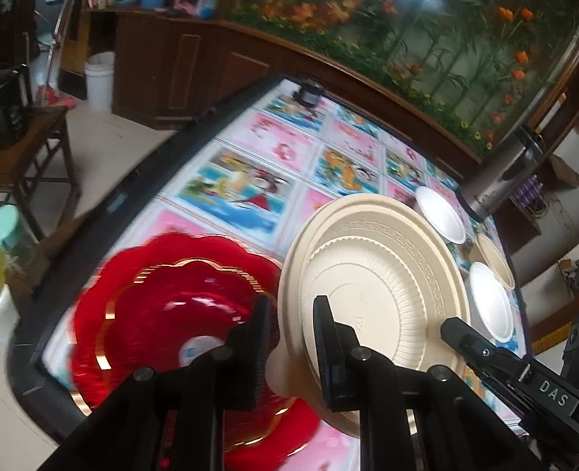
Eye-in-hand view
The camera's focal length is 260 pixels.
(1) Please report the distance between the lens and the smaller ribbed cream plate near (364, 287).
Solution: 173mm.
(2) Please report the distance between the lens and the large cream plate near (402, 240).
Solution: 175mm.
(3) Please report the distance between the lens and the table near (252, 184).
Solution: 349mm.
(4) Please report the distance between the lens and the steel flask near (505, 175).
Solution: 481mm.
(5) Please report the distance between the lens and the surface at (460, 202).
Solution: 613mm.
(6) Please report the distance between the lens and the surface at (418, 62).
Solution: 1033mm.
